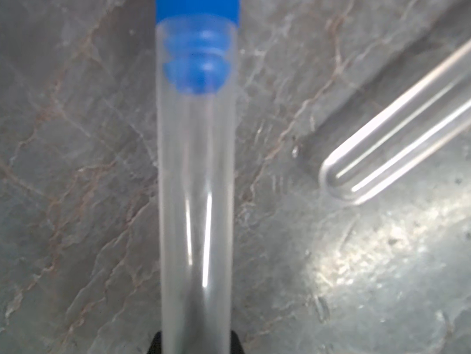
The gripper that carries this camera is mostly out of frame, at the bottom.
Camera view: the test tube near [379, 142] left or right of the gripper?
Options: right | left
right
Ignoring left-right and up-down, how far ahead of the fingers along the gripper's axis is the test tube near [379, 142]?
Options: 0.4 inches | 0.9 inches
0.4 inches
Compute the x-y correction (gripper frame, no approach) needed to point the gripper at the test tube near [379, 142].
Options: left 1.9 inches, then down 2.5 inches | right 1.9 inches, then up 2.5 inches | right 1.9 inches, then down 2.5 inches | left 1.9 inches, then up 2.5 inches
right 1.9 inches, then up 2.5 inches
